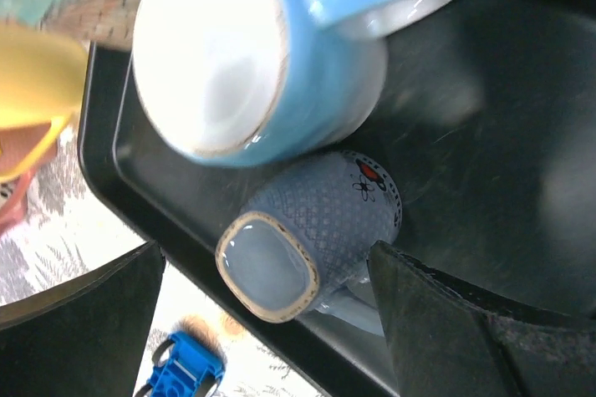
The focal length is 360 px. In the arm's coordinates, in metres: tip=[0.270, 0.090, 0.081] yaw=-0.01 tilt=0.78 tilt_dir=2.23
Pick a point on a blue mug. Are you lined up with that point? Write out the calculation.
Blue mug: at (296, 241)
Where the gripper would land if lowered vertically: (264, 249)
Gap right in the picture ~ 0.014 m
Gap up in the picture ~ 0.005 m
Picture right, in the arm's axes = (cos(yaw), sin(yaw)) = (cos(-0.01), sin(-0.01)) = (1.000, -0.010)
Picture up, in the arm's axes = (-sin(yaw), cos(yaw)) = (0.010, 1.000)
Move = gap right * picture right + gap up * picture up = 0.014 * (1.000, -0.010) + 0.005 * (0.010, 1.000) = (0.014, 0.005) m
Target = tip + move = (0.270, 0.090) + (0.014, 0.005) = (0.284, 0.095) m
Length of the move = sqrt(0.014**2 + 0.005**2) = 0.015 m
Lined up (within 0.02 m)? 0.015 < 0.02, so yes
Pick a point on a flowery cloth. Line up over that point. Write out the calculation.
Flowery cloth: at (72, 237)
Where the gripper would land if lowered vertically: (264, 249)
Gap right in the picture ~ -0.289 m
Gap up in the picture ~ -0.081 m (measured parallel to the ground, though from here the point appears above the landing spot)
Picture right, in the arm's axes = (cos(yaw), sin(yaw)) = (cos(-0.01), sin(-0.01)) = (1.000, -0.010)
Picture up, in the arm's axes = (-sin(yaw), cos(yaw)) = (0.010, 1.000)
Move = gap right * picture right + gap up * picture up = -0.289 * (1.000, -0.010) + (-0.081) * (0.010, 1.000) = (-0.290, -0.078) m
Target = tip + move = (0.270, 0.090) + (-0.290, -0.078) = (-0.020, 0.012) m
Length of the move = sqrt((-0.290)**2 + (-0.078)**2) = 0.300 m
Lined up already (within 0.02 m)? 0.300 >= 0.02, so no
